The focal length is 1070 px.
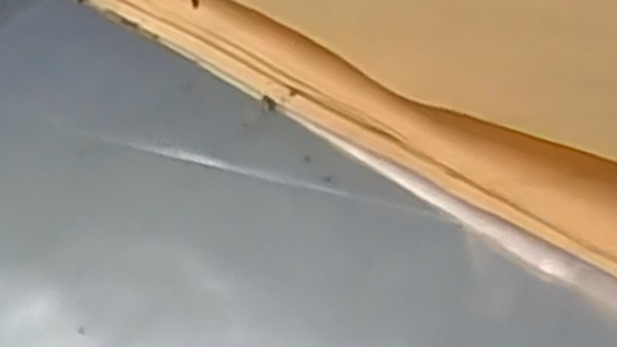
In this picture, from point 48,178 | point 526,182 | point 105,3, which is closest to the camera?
point 526,182

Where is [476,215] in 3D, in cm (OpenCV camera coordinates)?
(7.4, 1.8, 46.7)

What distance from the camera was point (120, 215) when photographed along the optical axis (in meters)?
0.486

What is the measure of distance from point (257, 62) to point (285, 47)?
1.9 centimetres

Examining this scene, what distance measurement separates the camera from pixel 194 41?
21.39 inches

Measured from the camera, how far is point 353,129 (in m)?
0.495

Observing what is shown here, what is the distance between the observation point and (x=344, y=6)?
514 millimetres

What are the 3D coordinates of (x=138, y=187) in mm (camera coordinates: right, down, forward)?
(-77, 6, 496)

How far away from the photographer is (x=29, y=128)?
0.525 meters

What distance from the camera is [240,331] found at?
442 millimetres

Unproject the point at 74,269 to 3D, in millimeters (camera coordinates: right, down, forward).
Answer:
(-101, 41, 474)

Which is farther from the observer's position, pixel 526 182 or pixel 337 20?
pixel 337 20

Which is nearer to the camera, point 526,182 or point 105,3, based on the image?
point 526,182

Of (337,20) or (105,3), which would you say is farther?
(105,3)

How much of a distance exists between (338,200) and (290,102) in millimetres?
63

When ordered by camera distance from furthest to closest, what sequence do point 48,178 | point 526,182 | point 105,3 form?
point 105,3 → point 48,178 → point 526,182

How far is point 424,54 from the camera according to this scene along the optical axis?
1.593 feet

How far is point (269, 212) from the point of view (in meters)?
0.476

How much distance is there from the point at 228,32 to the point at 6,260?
15.0cm

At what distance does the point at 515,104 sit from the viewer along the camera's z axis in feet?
1.518

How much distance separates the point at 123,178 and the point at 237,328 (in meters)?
0.101

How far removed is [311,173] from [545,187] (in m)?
0.108
